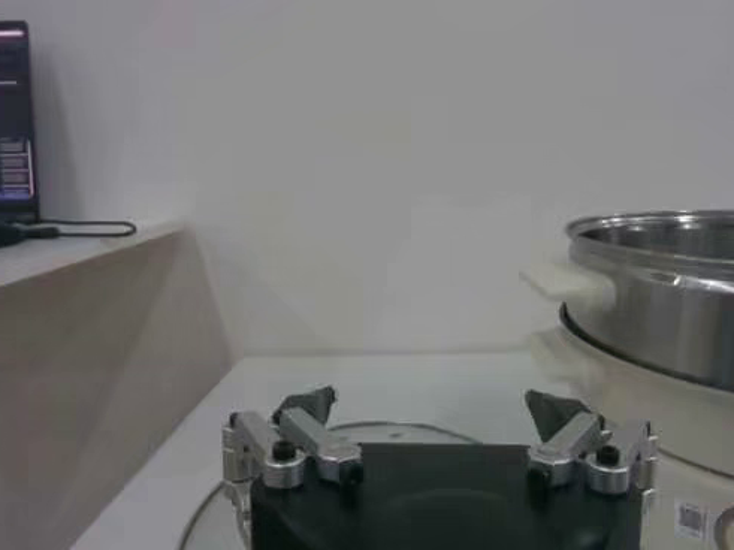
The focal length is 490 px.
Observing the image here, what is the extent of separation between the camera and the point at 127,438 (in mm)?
833

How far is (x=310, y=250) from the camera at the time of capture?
2.366ft

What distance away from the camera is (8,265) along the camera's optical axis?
447mm

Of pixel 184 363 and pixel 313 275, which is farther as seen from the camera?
pixel 184 363

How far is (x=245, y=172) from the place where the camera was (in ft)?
2.334

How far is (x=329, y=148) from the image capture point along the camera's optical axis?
68.6cm

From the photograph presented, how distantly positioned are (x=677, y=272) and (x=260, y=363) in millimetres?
567

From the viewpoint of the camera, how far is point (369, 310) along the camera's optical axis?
72.6 centimetres

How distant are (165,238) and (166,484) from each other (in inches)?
15.12

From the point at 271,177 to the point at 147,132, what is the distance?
0.609 feet

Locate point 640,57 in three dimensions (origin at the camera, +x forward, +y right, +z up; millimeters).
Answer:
(595, 349, 278)

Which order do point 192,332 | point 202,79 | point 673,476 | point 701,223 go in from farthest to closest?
point 192,332, point 202,79, point 701,223, point 673,476

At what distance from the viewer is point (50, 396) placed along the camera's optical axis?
829 millimetres

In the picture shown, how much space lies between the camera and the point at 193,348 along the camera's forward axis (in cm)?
78.0

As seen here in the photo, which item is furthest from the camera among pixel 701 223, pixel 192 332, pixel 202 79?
pixel 192 332

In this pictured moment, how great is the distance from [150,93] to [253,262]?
27.0 centimetres

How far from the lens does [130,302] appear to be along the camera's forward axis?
78.0 cm

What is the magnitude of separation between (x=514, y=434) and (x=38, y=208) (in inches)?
27.09

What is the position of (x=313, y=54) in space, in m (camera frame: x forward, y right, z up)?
(0.663, -0.070, 0.293)

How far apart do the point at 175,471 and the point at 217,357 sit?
0.945ft

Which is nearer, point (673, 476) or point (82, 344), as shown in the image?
point (673, 476)

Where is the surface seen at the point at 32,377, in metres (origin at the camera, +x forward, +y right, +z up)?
(0.826, -0.528, -0.162)
